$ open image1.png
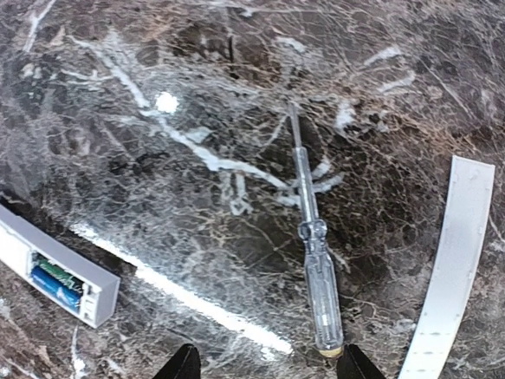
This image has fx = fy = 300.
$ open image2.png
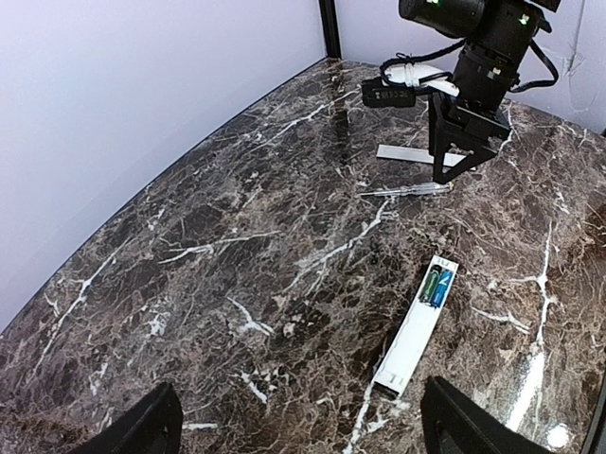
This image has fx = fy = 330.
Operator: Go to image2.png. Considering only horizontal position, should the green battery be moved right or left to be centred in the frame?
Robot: left
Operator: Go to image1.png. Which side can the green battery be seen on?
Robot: left
